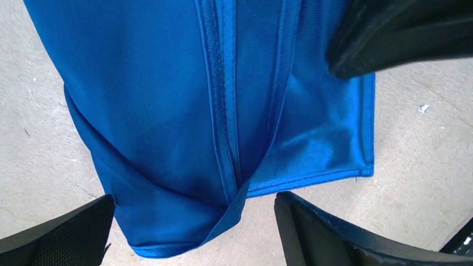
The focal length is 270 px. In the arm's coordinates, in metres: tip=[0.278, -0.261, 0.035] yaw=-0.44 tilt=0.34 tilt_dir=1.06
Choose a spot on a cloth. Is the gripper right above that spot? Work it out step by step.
Cloth: pixel (219, 119)
Going straight down, the gripper lands at: (198, 192)
Gap right in the picture ≈ 0.011 m
Gap up in the picture ≈ 0.042 m
Picture right, in the arm's axes = (cos(yaw), sin(yaw)) = (cos(-0.44), sin(-0.44)) = (0.905, -0.426)
Picture up, in the arm's axes = (-sin(yaw), cos(yaw)) = (0.426, 0.905)
Move = gap right · picture right + gap up · picture up = 0.011 · (0.905, -0.426) + 0.042 · (0.426, 0.905) = (0.028, 0.033) m
Target = tip + move = (0.278, -0.261) + (0.028, 0.033) = (0.306, -0.228) m
Distance to move = √(0.028² + 0.033²) = 0.043 m
Lined up (within 0.02 m)? 0.043 ≥ 0.02, so no
